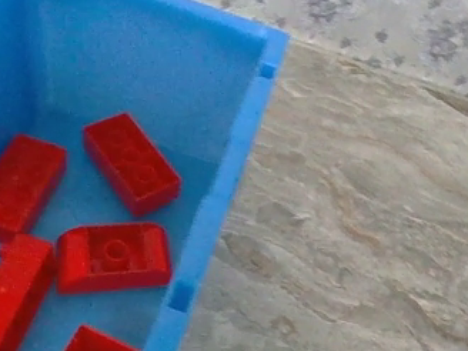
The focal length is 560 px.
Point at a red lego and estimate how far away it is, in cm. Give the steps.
Position in the image: (129, 160)
Endpoints: (108, 179), (154, 145)
Apparent size = √((154 − 108)² + (179 − 145)²) = 57 px
True size ≈ 3.6 cm
Depth = focal length × true size / apparent size = 560 × 3.6 / 57 = 35.4 cm
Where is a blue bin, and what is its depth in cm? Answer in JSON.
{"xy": [43, 43], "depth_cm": 33.2}
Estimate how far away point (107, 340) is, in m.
0.25
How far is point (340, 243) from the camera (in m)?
0.38
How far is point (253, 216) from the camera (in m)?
0.37
